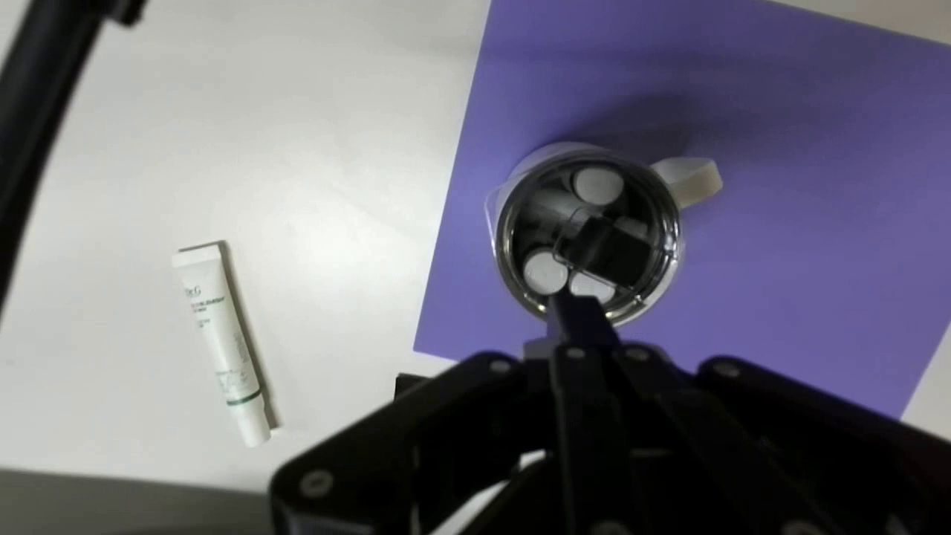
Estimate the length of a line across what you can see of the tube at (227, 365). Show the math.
True size ≈ 14.4 cm
Edges: (196, 246), (249, 447)
Size in pixels = √((249 - 196)² + (447 - 246)²) = 208 px
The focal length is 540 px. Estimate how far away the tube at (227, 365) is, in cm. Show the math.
Distance = focal length × true size / size in pixels = 540 × 14.4 / 208 = 37.4 cm
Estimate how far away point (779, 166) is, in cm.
32.8
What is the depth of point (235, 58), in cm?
33.1
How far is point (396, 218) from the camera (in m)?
0.353
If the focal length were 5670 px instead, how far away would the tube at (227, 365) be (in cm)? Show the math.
Distance = focal length × true size / size in pixels = 5670 × 14.4 / 208 = 392.5 cm
